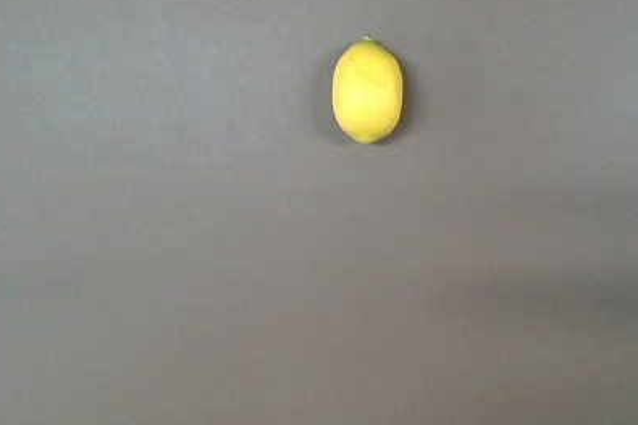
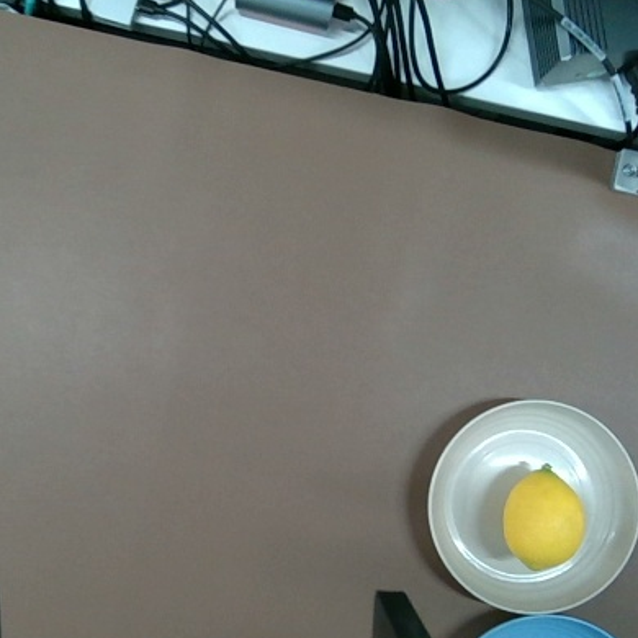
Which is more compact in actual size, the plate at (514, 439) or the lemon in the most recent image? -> lemon
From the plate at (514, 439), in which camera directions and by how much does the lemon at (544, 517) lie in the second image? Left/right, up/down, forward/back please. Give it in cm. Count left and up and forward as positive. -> -0.2, -6.3, -5.3
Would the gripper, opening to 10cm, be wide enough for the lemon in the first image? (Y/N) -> Y
